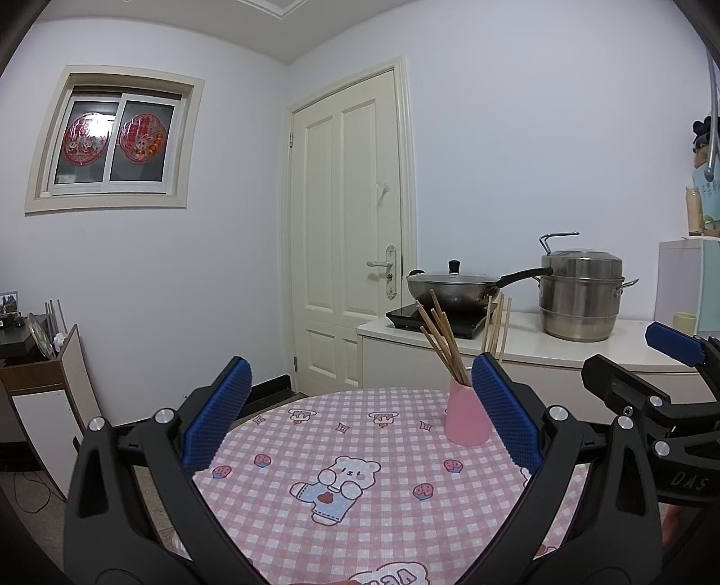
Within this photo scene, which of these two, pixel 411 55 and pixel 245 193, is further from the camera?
pixel 245 193

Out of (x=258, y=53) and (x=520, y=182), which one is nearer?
(x=520, y=182)

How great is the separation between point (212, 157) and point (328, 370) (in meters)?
1.49

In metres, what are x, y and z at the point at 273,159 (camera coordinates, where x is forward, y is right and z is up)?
(1.724, -0.609, 0.805)

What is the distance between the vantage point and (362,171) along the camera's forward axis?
1.38 meters

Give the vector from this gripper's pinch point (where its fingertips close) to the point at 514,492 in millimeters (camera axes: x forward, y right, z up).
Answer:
(100, 191, -237)

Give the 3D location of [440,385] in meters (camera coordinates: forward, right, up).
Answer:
(0.669, 0.202, -0.282)

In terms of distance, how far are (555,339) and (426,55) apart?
4.578ft

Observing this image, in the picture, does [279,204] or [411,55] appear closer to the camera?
[411,55]

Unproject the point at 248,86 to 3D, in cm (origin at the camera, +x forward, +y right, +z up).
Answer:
(148.4, -79.5, 133.2)

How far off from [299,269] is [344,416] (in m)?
1.35

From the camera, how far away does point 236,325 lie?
1.59 m

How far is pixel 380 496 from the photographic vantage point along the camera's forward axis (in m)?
0.27

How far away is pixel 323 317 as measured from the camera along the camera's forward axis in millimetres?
1632

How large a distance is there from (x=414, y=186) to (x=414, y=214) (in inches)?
5.12

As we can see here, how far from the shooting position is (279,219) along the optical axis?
5.878 ft

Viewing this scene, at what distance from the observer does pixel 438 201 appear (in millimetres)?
1142

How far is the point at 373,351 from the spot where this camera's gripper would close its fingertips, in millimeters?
691

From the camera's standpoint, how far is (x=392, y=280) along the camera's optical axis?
4.306 feet

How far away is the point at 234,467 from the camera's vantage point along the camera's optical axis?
0.971ft

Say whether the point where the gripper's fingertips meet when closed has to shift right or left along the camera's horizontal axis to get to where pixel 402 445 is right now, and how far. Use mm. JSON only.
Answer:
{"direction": "right", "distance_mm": 61}

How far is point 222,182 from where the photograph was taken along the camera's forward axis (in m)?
1.46

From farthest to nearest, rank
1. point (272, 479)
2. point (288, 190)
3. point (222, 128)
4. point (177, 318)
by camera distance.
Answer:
point (288, 190) > point (222, 128) > point (177, 318) > point (272, 479)

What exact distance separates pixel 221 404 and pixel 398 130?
1376 millimetres

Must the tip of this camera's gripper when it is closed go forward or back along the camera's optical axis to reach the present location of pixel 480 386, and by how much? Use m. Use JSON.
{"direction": "back", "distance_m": 0.035}

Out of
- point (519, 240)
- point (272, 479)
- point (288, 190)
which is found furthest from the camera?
point (288, 190)

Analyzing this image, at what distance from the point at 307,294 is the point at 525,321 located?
126.0 cm
